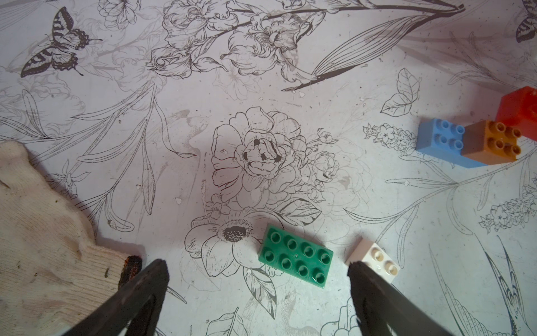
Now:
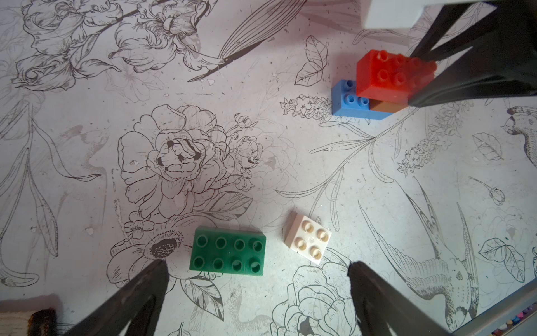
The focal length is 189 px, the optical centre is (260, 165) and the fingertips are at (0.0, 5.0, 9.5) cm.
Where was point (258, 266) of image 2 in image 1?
[322, 278]
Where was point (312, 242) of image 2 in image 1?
[378, 272]
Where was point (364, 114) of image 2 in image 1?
[451, 157]
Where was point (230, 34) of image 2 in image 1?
[327, 54]
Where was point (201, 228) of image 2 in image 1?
[270, 225]
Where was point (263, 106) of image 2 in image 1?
[346, 127]
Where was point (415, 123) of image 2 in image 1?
[508, 179]
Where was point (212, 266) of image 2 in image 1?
[280, 264]
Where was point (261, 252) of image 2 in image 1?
[327, 266]
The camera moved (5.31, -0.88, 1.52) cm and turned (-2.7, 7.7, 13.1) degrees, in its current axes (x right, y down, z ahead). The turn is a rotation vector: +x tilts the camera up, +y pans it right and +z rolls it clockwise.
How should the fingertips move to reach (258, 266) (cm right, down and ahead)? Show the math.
In image 1: (322, 278)
Lens distortion: small
Corrected for the turn = (322, 278) rotated by (2.7, -7.7, -13.1) degrees = (315, 249)
Disparity in x = 315 - 258 = 57 px
Pixels from centre = 315 - 260 = 55 px
Depth = (focal length · move right - pixels from centre · move ahead) / disparity = (189 · 5.31 - 55 · 1.52) / 57 = (1003.59 - 83.6) / 57 = 919.99 / 57 = 16.1 cm
Right of the camera ≈ -0.1 cm
Down from the camera ≈ 8.1 cm
From the fingertips = (right, down, depth) - fingertips = (-0.1, 8.1, 16.1) - (0.0, 5.0, 9.5) = (-0.1, 3.1, 6.6) cm
Between the fingers? no
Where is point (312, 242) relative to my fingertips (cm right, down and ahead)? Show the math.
In image 1: (378, 272)
Lens distortion: small
Corrected for the turn = (378, 272) rotated by (2.7, -7.7, -13.1) degrees = (361, 229)
Disparity in x = 361 - 312 = 49 px
Pixels from centre = 361 - 260 = 101 px
Depth = (focal length · move right - pixels from centre · move ahead) / disparity = (189 · 5.31 - 101 · 1.52) / 49 = (1003.59 - 153.52) / 49 = 850.07 / 49 = 17.3 cm
Right of the camera ≈ 4.8 cm
Down from the camera ≈ 6.7 cm
From the fingertips = (right, down, depth) - fingertips = (4.8, 6.7, 17.3) - (0.0, 5.0, 9.5) = (4.8, 1.7, 7.8) cm
Between the fingers? no
